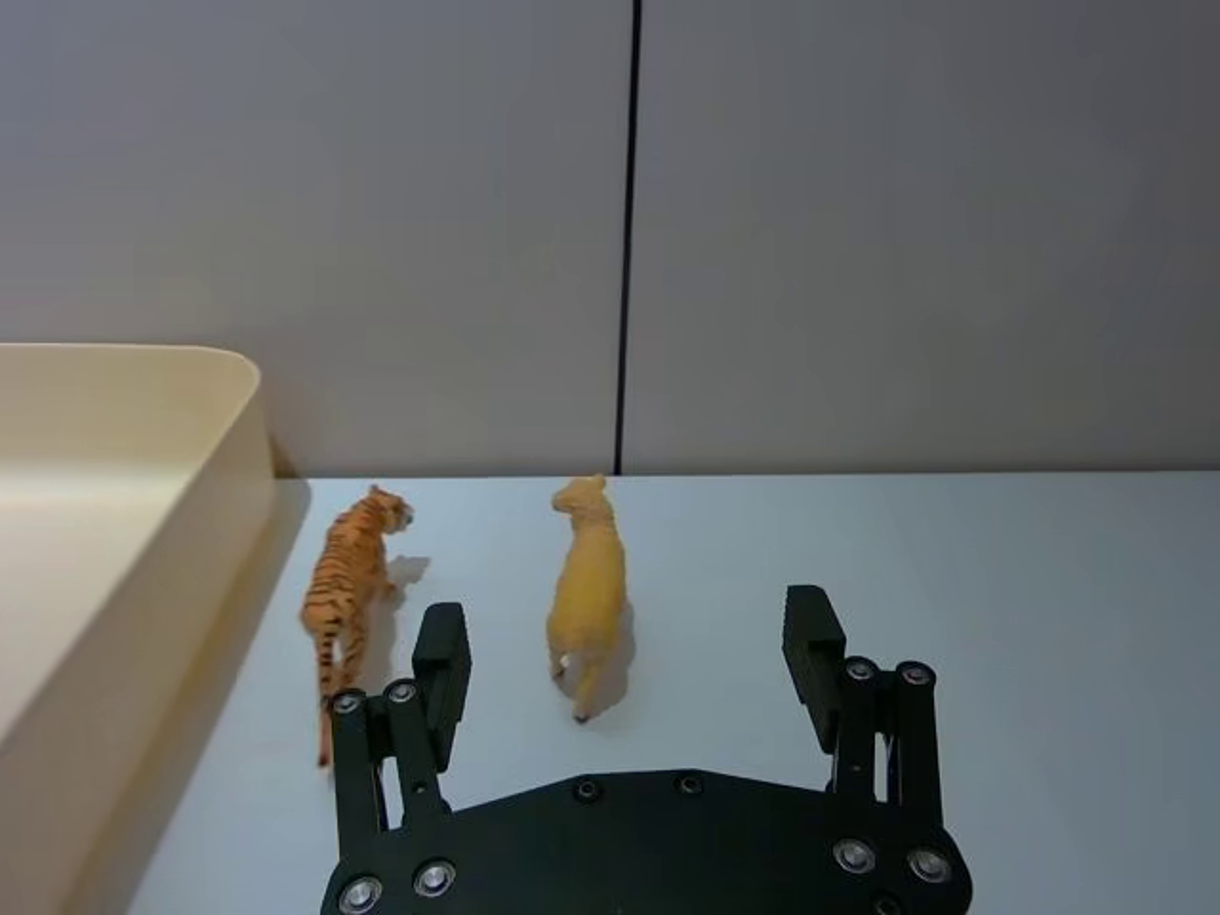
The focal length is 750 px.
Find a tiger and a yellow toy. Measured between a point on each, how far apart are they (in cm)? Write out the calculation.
Tiger: pixel (353, 572), depth ≈ 30.0 cm
Yellow toy: pixel (589, 591), depth ≈ 28.7 cm
Difference in the image plane ≈ 9.5 cm
Depth difference = 30.0 - 28.7 = 1.3 cm
Total distance = √(difference in the image plane² + depth difference²) = √(9.5² + 1.3²) = 9.6 cm
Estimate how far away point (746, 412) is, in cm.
42.0
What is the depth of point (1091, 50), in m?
0.32
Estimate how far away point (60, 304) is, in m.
0.37
